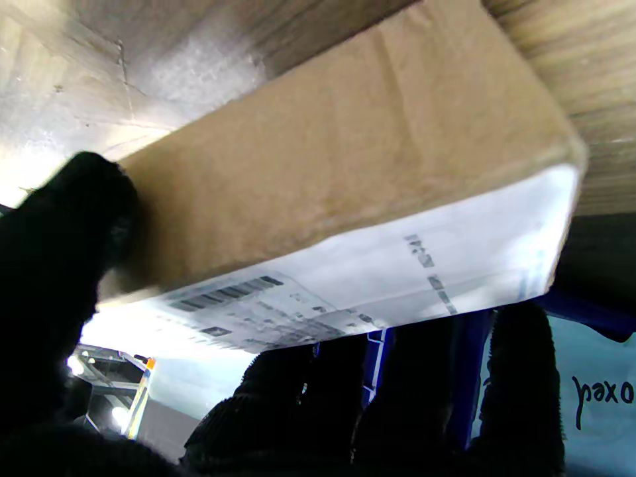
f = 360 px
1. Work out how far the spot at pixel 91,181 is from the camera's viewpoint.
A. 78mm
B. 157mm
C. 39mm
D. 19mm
A
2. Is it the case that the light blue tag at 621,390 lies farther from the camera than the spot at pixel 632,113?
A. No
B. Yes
B
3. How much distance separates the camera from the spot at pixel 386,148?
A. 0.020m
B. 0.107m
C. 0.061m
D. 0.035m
C
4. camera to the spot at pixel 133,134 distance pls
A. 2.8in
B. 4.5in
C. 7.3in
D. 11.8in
C
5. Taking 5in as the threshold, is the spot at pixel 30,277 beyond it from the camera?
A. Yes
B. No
B
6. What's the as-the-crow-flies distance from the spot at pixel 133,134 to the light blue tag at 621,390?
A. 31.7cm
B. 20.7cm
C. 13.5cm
A
